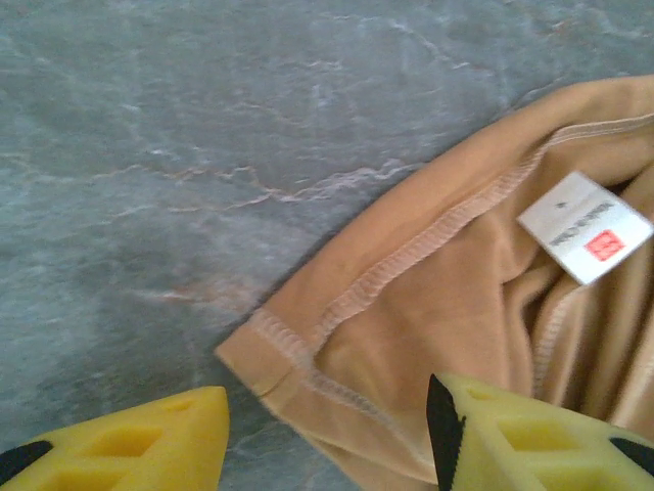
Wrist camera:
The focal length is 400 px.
> Could you check if the shirt at (409, 307) is closer to the camera than 71 millimetres?
No
> How far off is the white label at (585, 227) from whoever took this picture?
130 millimetres
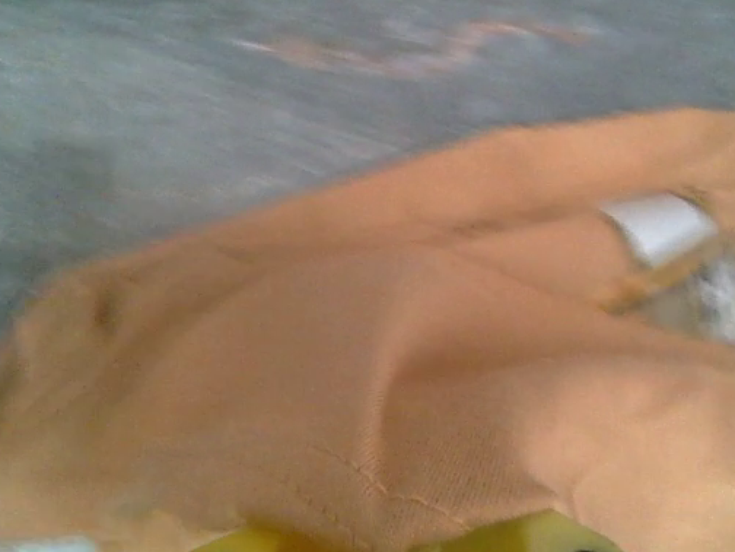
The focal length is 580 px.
> Could you check if the white label at (656, 227) is closer to the camera than 610 millimetres?
Yes
> How far off is the spot at pixel (92, 424) from whoever took this picture?
183 millimetres
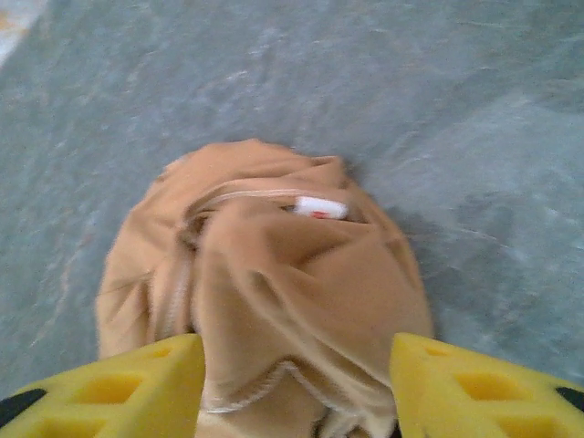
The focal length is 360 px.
> Could you check if the small white tag at (319, 208) is closer to the camera than 100 millimetres?
No
> How far off is the spot at pixel (119, 365) from whoever took this picture?
70 millimetres
